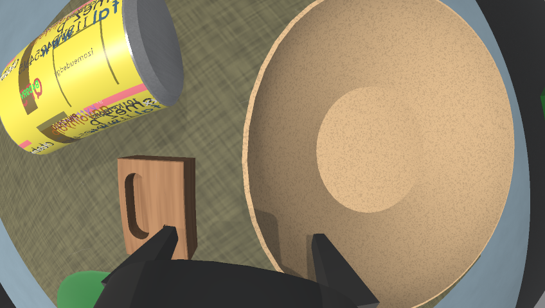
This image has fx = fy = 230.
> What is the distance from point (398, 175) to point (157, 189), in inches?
6.3
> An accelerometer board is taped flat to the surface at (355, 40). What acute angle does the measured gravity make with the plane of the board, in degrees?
36
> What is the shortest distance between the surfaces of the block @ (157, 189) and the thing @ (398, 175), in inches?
1.9
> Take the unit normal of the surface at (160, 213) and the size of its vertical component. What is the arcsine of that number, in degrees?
90
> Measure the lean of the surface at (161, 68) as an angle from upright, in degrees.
0
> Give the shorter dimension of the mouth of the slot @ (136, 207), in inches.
0.6
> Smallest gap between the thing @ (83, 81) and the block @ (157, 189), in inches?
0.7
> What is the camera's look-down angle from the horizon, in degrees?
84
